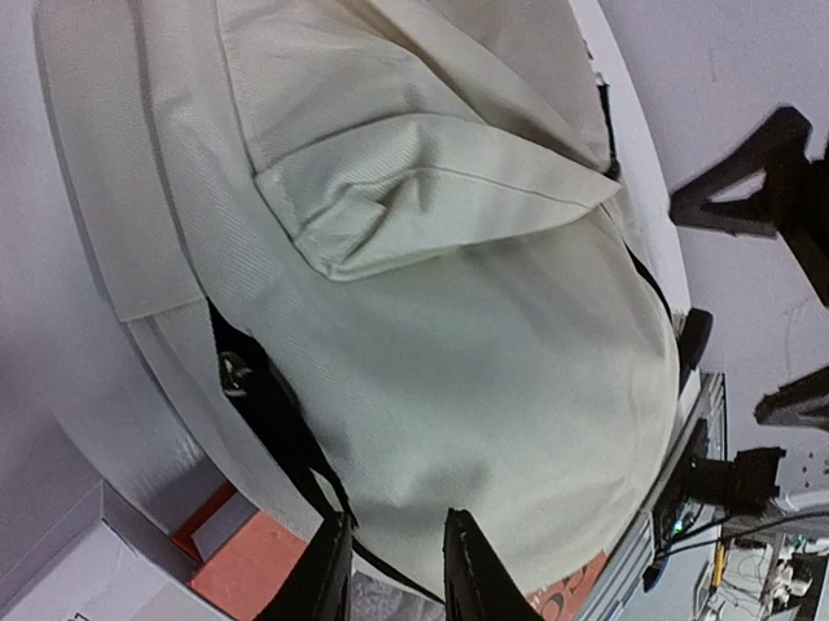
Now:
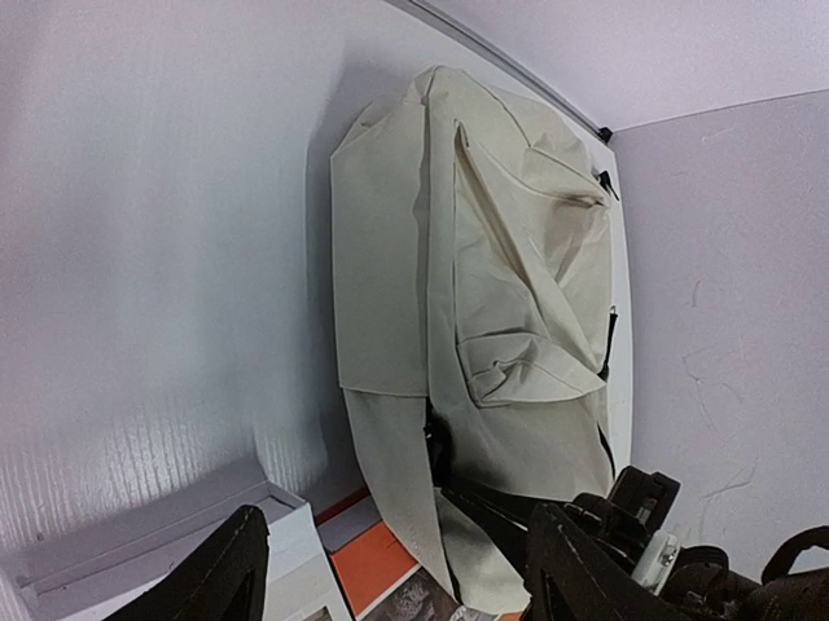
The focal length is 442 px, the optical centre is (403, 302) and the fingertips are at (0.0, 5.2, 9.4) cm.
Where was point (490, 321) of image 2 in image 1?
[326, 117]
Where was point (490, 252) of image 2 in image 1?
[312, 15]
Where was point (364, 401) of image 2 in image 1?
[155, 332]
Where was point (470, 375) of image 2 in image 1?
[299, 228]
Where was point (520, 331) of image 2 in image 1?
[391, 116]
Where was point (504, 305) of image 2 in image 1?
[354, 85]
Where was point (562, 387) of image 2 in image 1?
[534, 202]
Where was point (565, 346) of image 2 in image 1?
[516, 130]
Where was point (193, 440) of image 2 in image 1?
out of view
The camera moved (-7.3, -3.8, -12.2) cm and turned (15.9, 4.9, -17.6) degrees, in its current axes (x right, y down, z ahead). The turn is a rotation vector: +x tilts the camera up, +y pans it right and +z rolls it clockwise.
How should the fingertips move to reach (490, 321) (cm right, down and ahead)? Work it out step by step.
Same point in image 1: (326, 117)
Lens distortion: small
With the camera's turn undone = (326, 117) rotated by (-15.9, -4.9, 17.6) degrees = (332, 227)
Shift in x = 332 − 490 = -158 px
Pixels from centre = 332 − 403 = -71 px
Depth = (focal length × move right − pixels from centre × move ahead) / shift = (442 × (-7.3) − (-71) × (-12.2)) / (-158) = (-3226.6 − 866.2) / (-158) = -4092.8 / (-158) = 25.9 cm
Right of the camera = (x − centre x) × depth / focal length = (490 − 403) × 25.9 / 442 = 5.1 cm
Down from the camera = (y − centre y) × depth / focal length = (321 − 302) × 25.9 / 442 = 1.1 cm
Offset = (right, down, depth) − fingertips = (5.1, 1.1, 25.9) − (0.0, 5.2, 9.4) = (5.1, -4.1, 16.5) cm
Would closing now pinch that exact spot? no
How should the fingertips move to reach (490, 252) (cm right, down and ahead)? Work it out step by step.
Same point in image 1: (312, 15)
Lens distortion: noticeable, but triangulation still works here
With the camera's turn undone = (312, 15) rotated by (-15.9, -4.9, 17.6) degrees = (351, 145)
Shift in x = 351 − 490 = -139 px
Pixels from centre = 351 − 403 = -52 px
Depth = (focal length × move right − pixels from centre × move ahead) / shift = (442 × (-7.3) − (-52) × (-12.2)) / (-139) = (-3226.6 − 634.4) / (-139) = -3861 / (-139) = 27.8 cm
Right of the camera = (x − centre x) × depth / focal length = (490 − 403) × 27.8 / 442 = 5.5 cm
Down from the camera = (y − centre y) × depth / focal length = (252 − 302) × 27.8 / 442 = -3.1 cm
Offset = (right, down, depth) − fingertips = (5.5, -3.1, 27.8) − (0.0, 5.2, 9.4) = (5.5, -8.3, 18.4) cm
Would closing now pinch that exact spot? no
